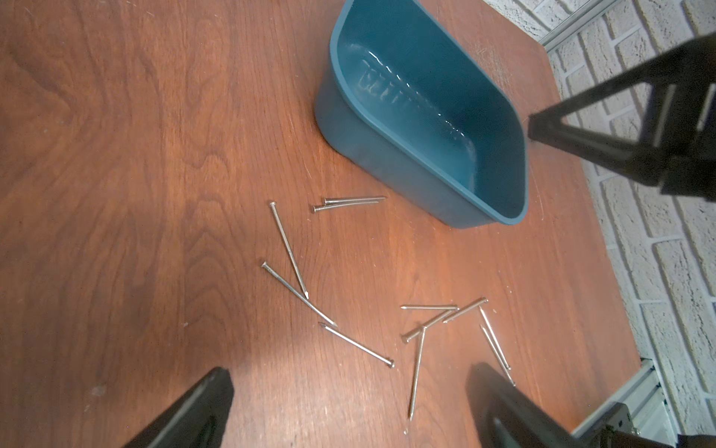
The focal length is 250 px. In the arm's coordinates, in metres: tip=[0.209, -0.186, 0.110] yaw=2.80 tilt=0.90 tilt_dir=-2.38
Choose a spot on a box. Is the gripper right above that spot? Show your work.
Box: at (349, 127)
Going straight down, the gripper lands at: (283, 343)
Gap right in the image: about 0.028 m
Gap up in the image: about 0.151 m
Image right, in the arm's axes = (cos(yaw), sin(yaw)) = (cos(2.80), sin(2.80)) = (-0.942, 0.335)
Image up, in the arm's axes = (-sin(yaw), cos(yaw)) = (-0.335, -0.942)
Move = gap right * image right + gap up * image up = 0.028 * (-0.942, 0.335) + 0.151 * (-0.335, -0.942) = (-0.077, -0.133) m
New position = tip + move = (0.209, -0.186) + (-0.077, -0.133) = (0.132, -0.319) m
Length of the move = sqrt((-0.077)^2 + (-0.133)^2) = 0.154 m
Lined up (within 0.02 m)? 0.154 >= 0.02, so no
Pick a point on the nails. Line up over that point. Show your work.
Nails: at (428, 324)
Going straight down, the gripper lands at: (283, 343)
Gap right in the image: about 0.139 m
Gap up in the image: about 0.008 m
Image right, in the arm's axes = (cos(yaw), sin(yaw)) = (cos(2.80), sin(2.80)) = (-0.942, 0.335)
Image up, in the arm's axes = (-sin(yaw), cos(yaw)) = (-0.335, -0.942)
Move = gap right * image right + gap up * image up = 0.139 * (-0.942, 0.335) + 0.008 * (-0.335, -0.942) = (-0.134, 0.039) m
New position = tip + move = (0.209, -0.186) + (-0.134, 0.039) = (0.075, -0.147) m
Length of the move = sqrt((-0.134)^2 + 0.039^2) = 0.140 m
Lined up to begin with (within 0.02 m)? 0.140 >= 0.02, so no
